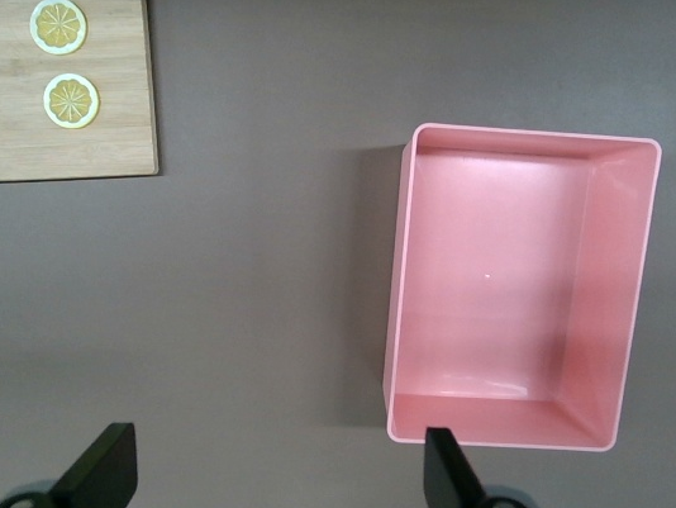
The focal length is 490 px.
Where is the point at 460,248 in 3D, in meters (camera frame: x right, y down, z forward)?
(0.143, -0.006, 0.581)

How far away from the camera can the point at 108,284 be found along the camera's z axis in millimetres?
565

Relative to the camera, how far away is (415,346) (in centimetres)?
59.5

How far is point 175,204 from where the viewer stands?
0.557 metres

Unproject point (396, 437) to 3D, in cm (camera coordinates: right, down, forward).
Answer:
(6.0, 18.8, 50.1)

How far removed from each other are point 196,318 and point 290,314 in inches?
4.40

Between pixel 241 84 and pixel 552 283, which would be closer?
pixel 241 84

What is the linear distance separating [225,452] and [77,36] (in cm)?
51.3

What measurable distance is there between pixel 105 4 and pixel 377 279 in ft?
1.400

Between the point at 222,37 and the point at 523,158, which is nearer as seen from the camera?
the point at 222,37

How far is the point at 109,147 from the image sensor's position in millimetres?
536

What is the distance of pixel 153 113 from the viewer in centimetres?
53.6

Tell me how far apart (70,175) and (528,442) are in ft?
1.895

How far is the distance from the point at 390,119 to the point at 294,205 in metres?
0.146

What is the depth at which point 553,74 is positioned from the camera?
1.835 feet

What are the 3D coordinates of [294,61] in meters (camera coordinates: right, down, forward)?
(-0.049, -0.214, 0.543)

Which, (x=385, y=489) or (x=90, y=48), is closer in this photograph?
(x=90, y=48)

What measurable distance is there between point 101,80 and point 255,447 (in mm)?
466

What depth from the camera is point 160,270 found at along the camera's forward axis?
22.29 inches

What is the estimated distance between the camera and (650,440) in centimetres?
62.7

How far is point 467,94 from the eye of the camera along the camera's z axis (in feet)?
1.829
